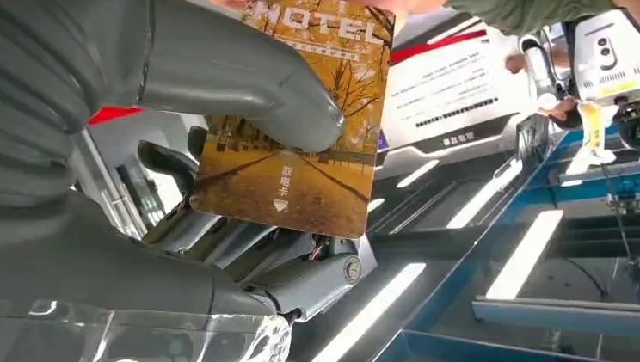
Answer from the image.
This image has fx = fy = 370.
Which is farther out, point (532, 189) or point (471, 107)? Use a full sentence.
As for point (532, 189) and point (471, 107), the farther away is point (471, 107).
Please report the distance between the lens and point (427, 349). I need it in m. Use a full sentence.
Relative to the camera, point (427, 349) sits at a depth of 2.34 m.
Compute the depth of point (469, 121) in camera coordinates. I need it in m. Use a full sentence.
Judging by eye, point (469, 121) is 7.73 m from the camera.
How far are point (570, 311) and point (476, 108) from each other? I need it in m. Use a full sentence.
Measured in 3D, the distance from point (570, 311) to point (476, 108) is 6.16 m.
Distance of point (570, 311) from camera < 1.1 m? (Y/N)
N
Quick one: depth of point (431, 147)? I need it in m. Use a full sentence.
Looking through the camera, point (431, 147) is about 8.58 m away.
In this picture, how far from the camera is point (476, 108)? I need it in m. Use a full sentence.
The depth of point (476, 108) is 7.54 m.
Between point (471, 107) and point (431, 147), what's the distance? I need it in m. Use a full sentence.
The segment joining point (471, 107) and point (431, 147) has a length of 1.36 m.
